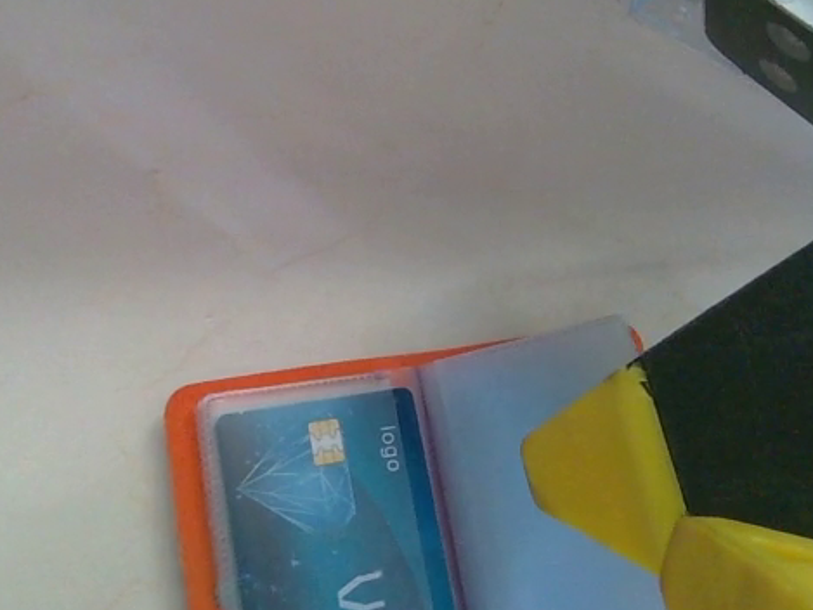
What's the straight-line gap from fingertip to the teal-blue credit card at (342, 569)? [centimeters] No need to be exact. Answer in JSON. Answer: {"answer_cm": 8}
